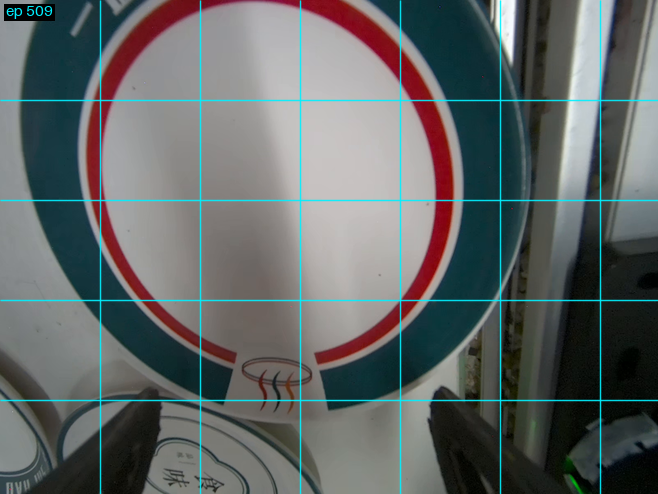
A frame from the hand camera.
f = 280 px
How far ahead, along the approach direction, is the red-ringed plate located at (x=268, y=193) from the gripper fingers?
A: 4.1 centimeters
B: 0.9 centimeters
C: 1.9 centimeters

A: 4.1 centimeters

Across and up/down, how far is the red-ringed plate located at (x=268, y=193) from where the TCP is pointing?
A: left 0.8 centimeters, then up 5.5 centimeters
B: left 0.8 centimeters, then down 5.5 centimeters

A: left 0.8 centimeters, then up 5.5 centimeters

